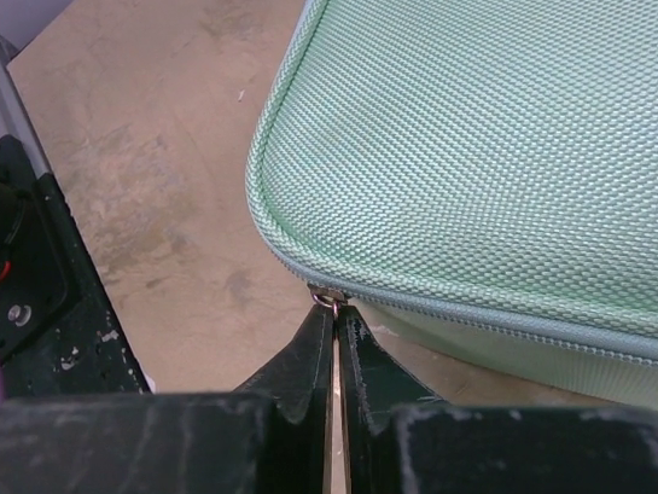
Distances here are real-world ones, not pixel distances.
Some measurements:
pixel 54,11 / pixel 298,100 distance: 52.5 centimetres
farther one between pixel 54,11 and pixel 436,195: pixel 54,11
pixel 127,341 z-depth: 26.8 centimetres
depth diff pixel 40,378 - pixel 413,388: 19.4 centimetres
depth at pixel 379,38: 14.0 centimetres
d(pixel 127,341, pixel 436,195): 21.7 centimetres
measured depth of pixel 298,100: 14.0 centimetres
